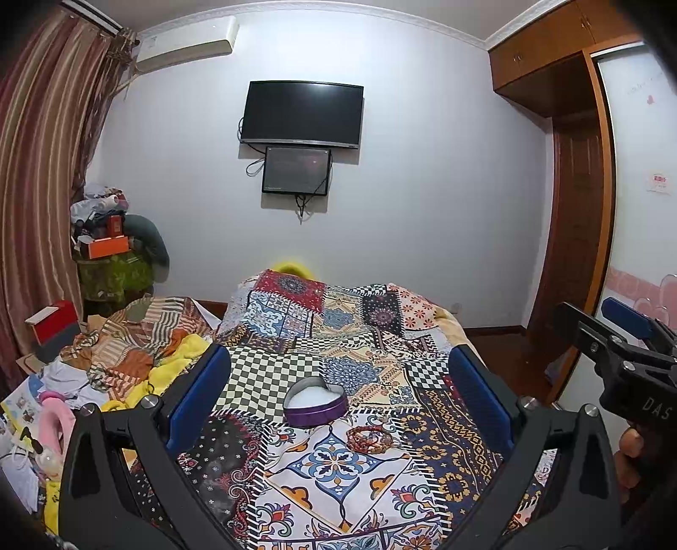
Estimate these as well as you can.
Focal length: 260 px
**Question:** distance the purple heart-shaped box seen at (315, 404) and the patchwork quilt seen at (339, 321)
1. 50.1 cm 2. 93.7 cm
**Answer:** 1

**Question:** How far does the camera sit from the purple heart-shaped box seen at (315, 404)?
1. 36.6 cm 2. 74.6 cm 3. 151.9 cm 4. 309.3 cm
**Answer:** 1

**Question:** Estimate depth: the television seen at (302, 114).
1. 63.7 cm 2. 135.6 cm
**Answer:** 2

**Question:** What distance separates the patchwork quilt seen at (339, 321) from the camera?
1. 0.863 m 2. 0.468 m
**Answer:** 1

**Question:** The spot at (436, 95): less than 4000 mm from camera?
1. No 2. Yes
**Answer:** 2

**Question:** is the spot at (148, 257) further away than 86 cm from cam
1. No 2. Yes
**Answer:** 2

